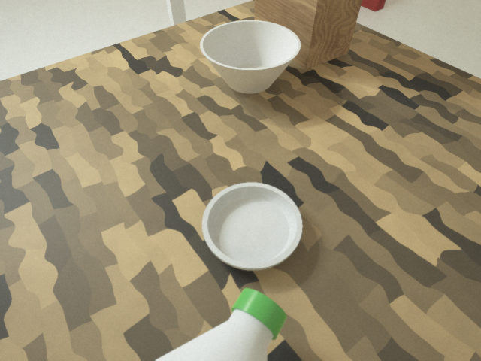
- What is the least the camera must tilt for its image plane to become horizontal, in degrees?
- 39°.
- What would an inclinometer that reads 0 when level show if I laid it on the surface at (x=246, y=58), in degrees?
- 59°.
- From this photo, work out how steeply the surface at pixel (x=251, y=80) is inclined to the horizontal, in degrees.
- 59°.
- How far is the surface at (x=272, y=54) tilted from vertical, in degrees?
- 31°.
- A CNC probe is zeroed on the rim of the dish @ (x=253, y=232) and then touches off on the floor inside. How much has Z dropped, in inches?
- 0.4 in.
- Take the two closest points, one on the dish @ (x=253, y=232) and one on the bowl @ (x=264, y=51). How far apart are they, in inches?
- 4.9 in.
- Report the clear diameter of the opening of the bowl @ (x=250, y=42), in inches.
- 4.3 in.
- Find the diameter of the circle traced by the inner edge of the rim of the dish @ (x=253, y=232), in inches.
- 2.8 in.
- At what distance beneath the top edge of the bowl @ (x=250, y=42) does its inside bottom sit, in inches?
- 1.7 in.
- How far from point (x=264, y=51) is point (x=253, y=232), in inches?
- 10.1 in.
